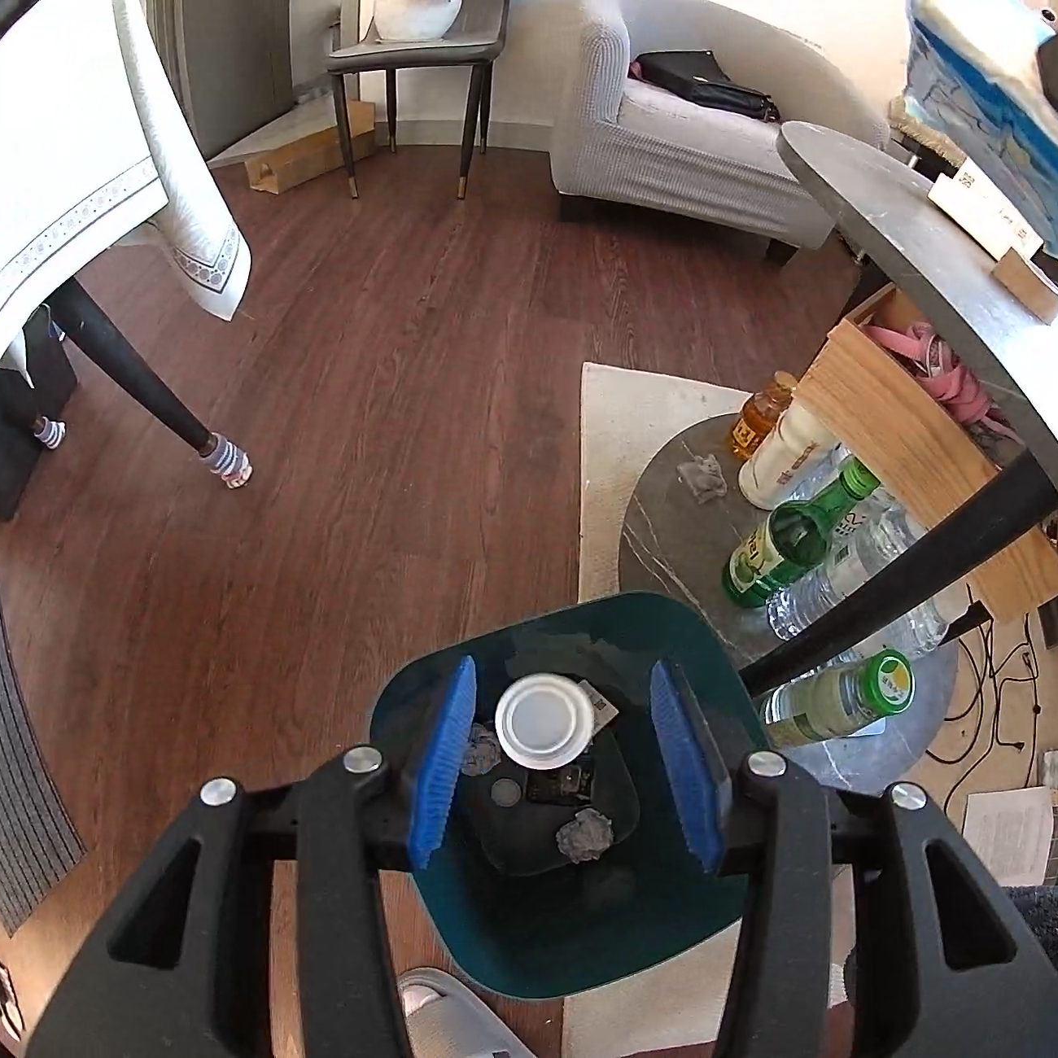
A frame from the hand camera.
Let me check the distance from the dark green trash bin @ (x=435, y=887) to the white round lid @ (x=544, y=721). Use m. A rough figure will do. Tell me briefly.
Best guess: 0.20 m.
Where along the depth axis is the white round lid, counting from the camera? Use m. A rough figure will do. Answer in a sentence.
It's 0.12 m away.
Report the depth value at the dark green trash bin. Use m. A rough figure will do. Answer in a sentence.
It's roughly 0.23 m from the lens.
